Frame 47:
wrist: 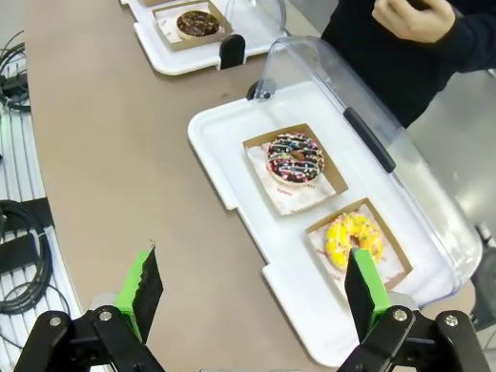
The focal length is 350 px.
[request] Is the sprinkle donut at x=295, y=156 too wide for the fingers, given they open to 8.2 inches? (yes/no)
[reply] No.
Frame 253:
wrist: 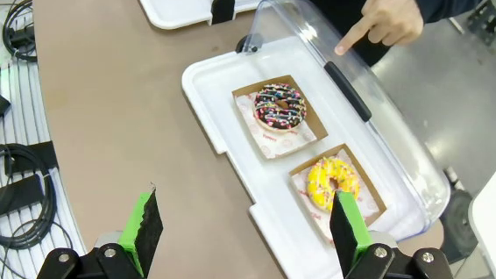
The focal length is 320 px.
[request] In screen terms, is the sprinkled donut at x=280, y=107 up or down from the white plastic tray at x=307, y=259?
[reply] Up.
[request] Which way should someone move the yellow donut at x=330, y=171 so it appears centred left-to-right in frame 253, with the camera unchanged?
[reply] Left.
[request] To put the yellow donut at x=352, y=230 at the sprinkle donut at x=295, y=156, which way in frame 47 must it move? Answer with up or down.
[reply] Up.
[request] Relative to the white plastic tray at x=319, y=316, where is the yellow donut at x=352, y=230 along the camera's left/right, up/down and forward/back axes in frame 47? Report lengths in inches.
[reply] Right by 2.2 inches, then up by 4.7 inches, then forward by 1.8 inches.
